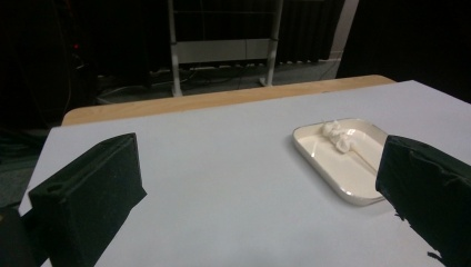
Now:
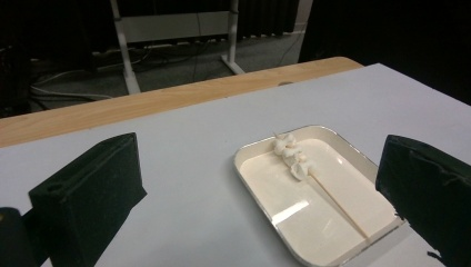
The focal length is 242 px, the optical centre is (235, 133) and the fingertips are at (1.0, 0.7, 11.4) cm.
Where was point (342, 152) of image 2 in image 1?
[377, 139]
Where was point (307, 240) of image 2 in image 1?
[351, 182]
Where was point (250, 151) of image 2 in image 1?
[305, 131]
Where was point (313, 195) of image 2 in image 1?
[354, 164]
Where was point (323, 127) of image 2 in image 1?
[361, 120]
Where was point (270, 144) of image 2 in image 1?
[319, 128]
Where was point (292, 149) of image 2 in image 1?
[337, 130]
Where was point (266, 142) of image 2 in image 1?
[316, 127]
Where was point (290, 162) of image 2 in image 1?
[335, 140]
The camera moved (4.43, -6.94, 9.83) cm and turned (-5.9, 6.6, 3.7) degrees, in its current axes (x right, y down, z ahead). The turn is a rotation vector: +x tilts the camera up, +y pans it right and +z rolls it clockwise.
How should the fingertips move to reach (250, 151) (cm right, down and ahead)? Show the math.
In image 1: (305, 131)
Lens distortion: small
Corrected for the turn = (305, 131) rotated by (5.9, -6.6, -3.7) degrees = (275, 103)
Disparity in y = 103 - 151 = -48 px
Pixels from centre = 103 - 133 = -30 px
Depth = (focal length * move down - pixels from centre * move ahead) / disparity = (242 * (-6.94) - (-30) * 9.83) / (-48) = (-1679.48 - (-294.9)) / (-48) = -1384.58 / (-48) = 28.8 cm
Right of the camera = (x - centre x) * depth / focal length = (250 - 235) * 28.8 / 242 = 1.8 cm
Down from the camera = (y - centre y) * depth / focal length = (151 - 133) * 28.8 / 242 = 2.1 cm
From the fingertips = (right, down, depth) - fingertips = (1.8, 2.1, 28.8) - (1.0, 0.7, 11.4) = (0.8, 1.4, 17.4) cm
Between the fingers? no
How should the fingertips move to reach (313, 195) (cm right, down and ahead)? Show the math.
In image 1: (354, 164)
Lens distortion: small
Corrected for the turn = (354, 164) rotated by (5.9, -6.6, -3.7) degrees = (321, 132)
Disparity in y = 132 - 195 = -63 px
Pixels from centre = 132 - 133 = -1 px
Depth = (focal length * move down - pixels from centre * move ahead) / disparity = (242 * (-6.94) - (-1) * 9.83) / (-63) = (-1679.48 - (-9.83)) / (-63) = -1669.65 / (-63) = 26.5 cm
Right of the camera = (x - centre x) * depth / focal length = (313 - 235) * 26.5 / 242 = 8.5 cm
Down from the camera = (y - centre y) * depth / focal length = (195 - 133) * 26.5 / 242 = 6.8 cm
From the fingertips = (right, down, depth) - fingertips = (8.5, 6.8, 26.5) - (1.0, 0.7, 11.4) = (7.5, 6.1, 15.1) cm
Between the fingers? no
